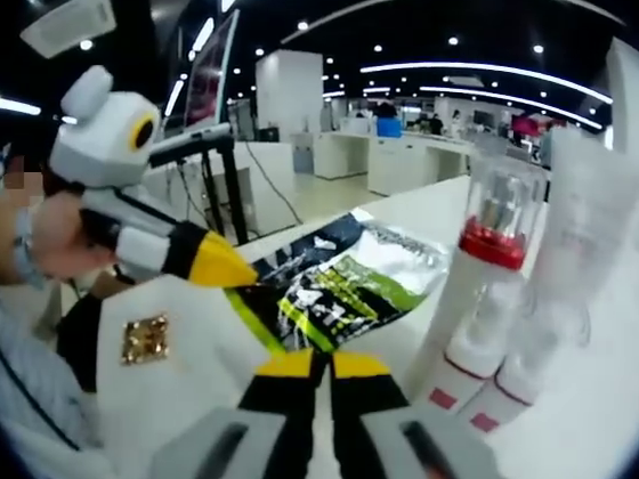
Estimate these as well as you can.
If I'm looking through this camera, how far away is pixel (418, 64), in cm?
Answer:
345.6 cm
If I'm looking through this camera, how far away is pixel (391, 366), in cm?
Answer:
17.5 cm
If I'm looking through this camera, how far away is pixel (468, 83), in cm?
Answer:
358.2 cm
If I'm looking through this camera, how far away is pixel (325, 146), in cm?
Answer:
320.9 cm
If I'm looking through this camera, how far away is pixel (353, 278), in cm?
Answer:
17.0 cm
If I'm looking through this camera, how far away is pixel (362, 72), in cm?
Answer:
454.6 cm
